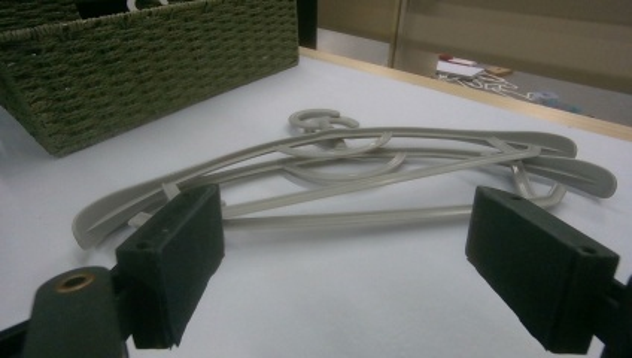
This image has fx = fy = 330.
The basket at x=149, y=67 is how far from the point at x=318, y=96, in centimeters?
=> 21.0 cm or so.
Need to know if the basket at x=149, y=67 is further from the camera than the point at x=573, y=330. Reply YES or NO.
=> YES
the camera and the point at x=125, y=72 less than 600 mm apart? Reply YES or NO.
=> YES
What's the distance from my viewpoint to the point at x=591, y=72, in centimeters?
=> Its depth is about 131.6 cm.
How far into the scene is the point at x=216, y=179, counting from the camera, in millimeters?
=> I'd estimate 298 mm.
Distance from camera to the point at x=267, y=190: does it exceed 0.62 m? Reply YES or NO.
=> NO
